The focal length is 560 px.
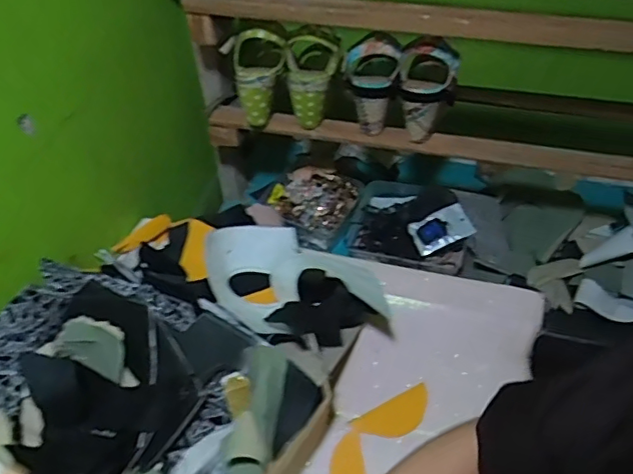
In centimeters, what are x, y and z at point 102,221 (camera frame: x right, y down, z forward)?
(-32.2, -2.3, 85.0)

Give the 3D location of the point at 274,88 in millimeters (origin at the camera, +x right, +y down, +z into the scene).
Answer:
(-60, -215, 815)

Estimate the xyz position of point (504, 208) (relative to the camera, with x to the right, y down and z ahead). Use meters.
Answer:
(0.328, -0.050, 0.985)

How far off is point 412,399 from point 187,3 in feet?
1.99

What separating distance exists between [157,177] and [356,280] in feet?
1.62

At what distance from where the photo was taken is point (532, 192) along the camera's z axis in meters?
1.00

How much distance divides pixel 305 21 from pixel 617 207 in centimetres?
63.6

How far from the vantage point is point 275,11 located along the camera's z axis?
76.5 cm

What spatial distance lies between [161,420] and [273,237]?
260 mm

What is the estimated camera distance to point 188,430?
0.60 m

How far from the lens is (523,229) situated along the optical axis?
96.9 centimetres

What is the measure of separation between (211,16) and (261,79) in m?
0.11

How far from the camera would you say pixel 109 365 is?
61.1 centimetres

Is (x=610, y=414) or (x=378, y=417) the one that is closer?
(x=610, y=414)

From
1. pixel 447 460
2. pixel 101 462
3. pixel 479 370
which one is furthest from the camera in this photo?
pixel 479 370

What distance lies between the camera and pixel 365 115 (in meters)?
0.84

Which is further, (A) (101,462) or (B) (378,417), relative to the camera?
(B) (378,417)

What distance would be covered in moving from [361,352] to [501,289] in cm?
21.6

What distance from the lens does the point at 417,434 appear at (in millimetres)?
660

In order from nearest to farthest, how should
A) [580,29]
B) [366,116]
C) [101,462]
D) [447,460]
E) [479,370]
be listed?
1. [447,460]
2. [101,462]
3. [580,29]
4. [479,370]
5. [366,116]

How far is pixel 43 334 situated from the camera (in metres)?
0.65

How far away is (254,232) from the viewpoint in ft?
2.34

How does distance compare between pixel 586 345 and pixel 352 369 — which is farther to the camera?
pixel 586 345
